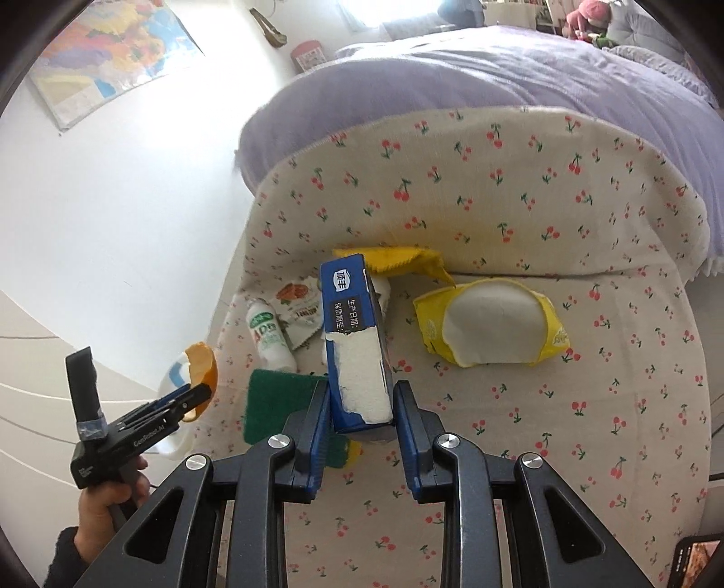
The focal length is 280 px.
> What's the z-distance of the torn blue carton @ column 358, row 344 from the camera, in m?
0.118 meters
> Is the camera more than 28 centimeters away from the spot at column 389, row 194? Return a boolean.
false
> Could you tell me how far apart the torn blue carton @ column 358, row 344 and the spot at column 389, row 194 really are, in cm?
14.5 centimeters
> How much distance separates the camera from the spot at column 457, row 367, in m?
0.228 meters
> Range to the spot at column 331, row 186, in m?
0.222 meters
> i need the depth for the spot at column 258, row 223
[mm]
281 millimeters
